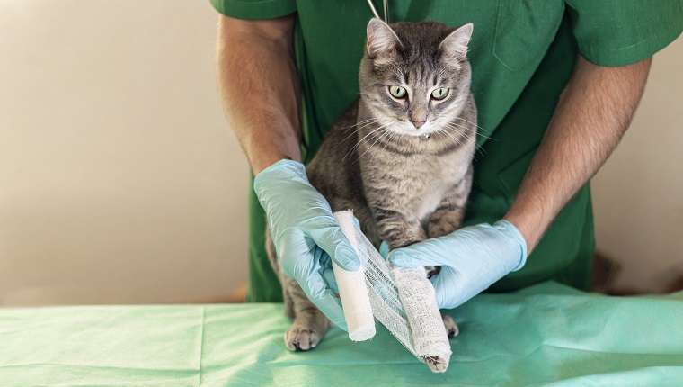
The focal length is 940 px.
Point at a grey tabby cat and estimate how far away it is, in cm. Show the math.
Location: (396, 151)
Edge pixels: (310, 348), (445, 27)
Apparent span = √((445 - 310)² + (348 - 27)²) = 348 px
Real span ≈ 32.2 cm
Depth = focal length × real span / apparent span = 940 × 32.2 / 348 = 87.0 cm
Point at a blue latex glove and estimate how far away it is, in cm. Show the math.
Location: (306, 234)
Edge pixels: (275, 164), (345, 329)
Apparent span = √((345 - 275)² + (329 - 164)²) = 179 px
Real span ≈ 15.5 cm
Depth = focal length × real span / apparent span = 940 × 15.5 / 179 = 81.4 cm
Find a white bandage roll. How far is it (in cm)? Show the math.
Location: (354, 286)
Edge pixels: (344, 211), (361, 340)
Apparent span = √((361 - 344)² + (340 - 211)²) = 130 px
Real span ≈ 10.4 cm
Depth = focal length × real span / apparent span = 940 × 10.4 / 130 = 75.2 cm
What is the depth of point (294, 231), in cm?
80.3
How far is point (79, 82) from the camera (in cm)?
122.2
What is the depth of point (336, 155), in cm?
91.9
